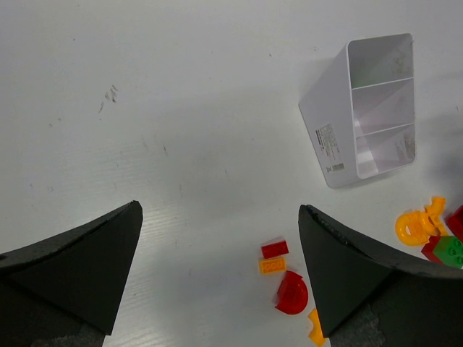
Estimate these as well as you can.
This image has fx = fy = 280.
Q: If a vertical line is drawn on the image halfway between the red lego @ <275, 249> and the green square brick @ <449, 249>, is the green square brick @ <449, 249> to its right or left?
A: right
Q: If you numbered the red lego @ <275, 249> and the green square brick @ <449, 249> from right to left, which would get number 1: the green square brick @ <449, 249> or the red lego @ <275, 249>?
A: the green square brick
